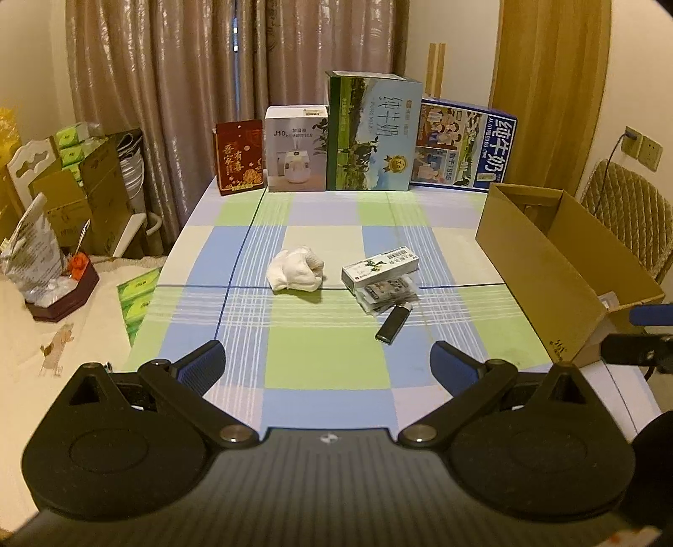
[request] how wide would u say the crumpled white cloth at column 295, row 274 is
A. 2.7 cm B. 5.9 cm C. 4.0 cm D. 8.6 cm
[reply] B. 5.9 cm
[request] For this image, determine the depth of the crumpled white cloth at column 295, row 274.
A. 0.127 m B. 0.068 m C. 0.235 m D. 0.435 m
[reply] D. 0.435 m
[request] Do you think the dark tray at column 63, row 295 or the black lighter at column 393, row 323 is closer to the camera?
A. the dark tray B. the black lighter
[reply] B. the black lighter
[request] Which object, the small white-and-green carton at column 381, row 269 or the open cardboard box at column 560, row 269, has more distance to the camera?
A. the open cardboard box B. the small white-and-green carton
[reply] B. the small white-and-green carton
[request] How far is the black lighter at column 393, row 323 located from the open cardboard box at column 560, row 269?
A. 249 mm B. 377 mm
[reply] A. 249 mm
